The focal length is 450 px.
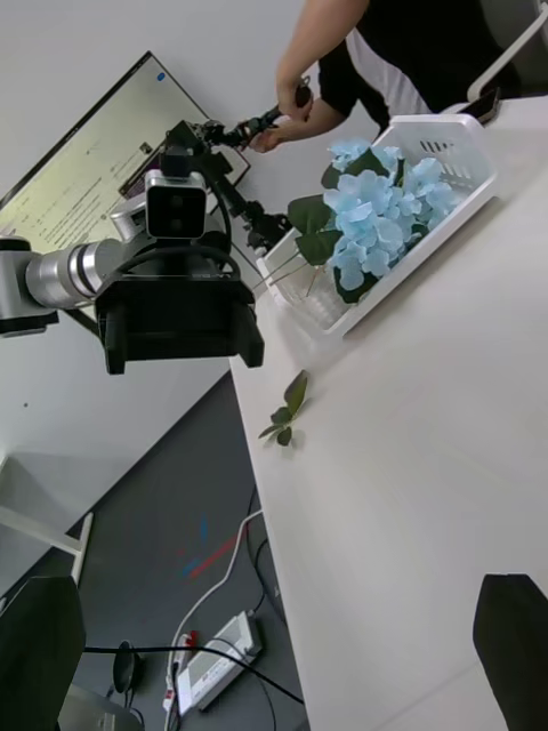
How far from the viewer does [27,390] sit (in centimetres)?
258.7

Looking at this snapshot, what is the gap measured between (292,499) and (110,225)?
5.485 ft

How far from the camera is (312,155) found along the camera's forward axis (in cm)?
237.3

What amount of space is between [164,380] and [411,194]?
2.299 m

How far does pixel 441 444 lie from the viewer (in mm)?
470

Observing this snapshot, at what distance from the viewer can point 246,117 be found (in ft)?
7.195

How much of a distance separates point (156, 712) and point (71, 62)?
261.4 centimetres

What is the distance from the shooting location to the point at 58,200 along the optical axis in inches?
70.23

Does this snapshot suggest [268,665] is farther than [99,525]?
No

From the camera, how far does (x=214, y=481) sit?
221.0cm

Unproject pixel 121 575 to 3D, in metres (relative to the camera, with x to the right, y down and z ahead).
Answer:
(-0.763, 1.083, 2.320)

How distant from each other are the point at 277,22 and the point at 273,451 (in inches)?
86.19

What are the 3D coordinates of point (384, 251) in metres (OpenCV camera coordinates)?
(0.164, -0.163, 0.633)

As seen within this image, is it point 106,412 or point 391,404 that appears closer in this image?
point 391,404

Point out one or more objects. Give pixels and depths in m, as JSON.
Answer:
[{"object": "blue flowers", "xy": [377, 216], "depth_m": 0.644}]

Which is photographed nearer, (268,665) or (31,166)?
(268,665)

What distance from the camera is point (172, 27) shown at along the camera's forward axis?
1.960 metres

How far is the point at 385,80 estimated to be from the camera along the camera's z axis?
44.35 inches
